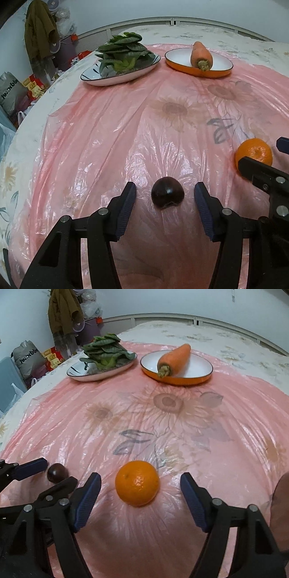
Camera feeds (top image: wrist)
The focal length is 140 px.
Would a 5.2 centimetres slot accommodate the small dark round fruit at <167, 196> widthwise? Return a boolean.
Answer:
True
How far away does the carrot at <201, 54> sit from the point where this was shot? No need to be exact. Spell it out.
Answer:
Twenty-two centimetres
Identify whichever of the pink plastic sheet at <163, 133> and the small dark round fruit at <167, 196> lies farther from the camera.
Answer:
The pink plastic sheet
